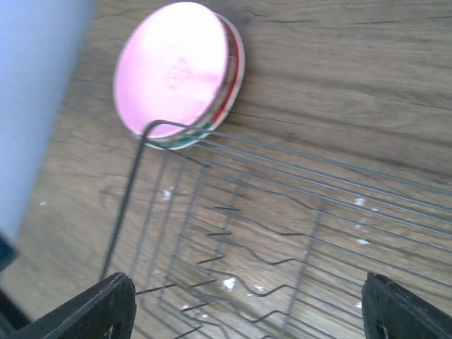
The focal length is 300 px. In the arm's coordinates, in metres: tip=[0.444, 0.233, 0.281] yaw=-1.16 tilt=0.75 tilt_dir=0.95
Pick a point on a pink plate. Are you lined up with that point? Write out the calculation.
Pink plate: at (171, 69)
Spot straight below the gripper: (351, 256)
Gap right in the picture ≈ -0.235 m
Gap up in the picture ≈ 0.266 m
Picture right, in the arm's axes = (cos(yaw), sin(yaw)) = (cos(-1.16), sin(-1.16)) = (0.399, -0.917)
Picture up, in the arm's axes = (-sin(yaw), cos(yaw)) = (0.917, 0.399)
Move = gap right × picture right + gap up × picture up = -0.235 × (0.399, -0.917) + 0.266 × (0.917, 0.399) = (0.150, 0.322) m
Goal = tip + move = (0.444, 0.233) + (0.150, 0.322) = (0.594, 0.555) m
Distance to move = √(0.150² + 0.322²) = 0.355 m
Lined up (within 0.02 m)? 0.355 ≥ 0.02, so no
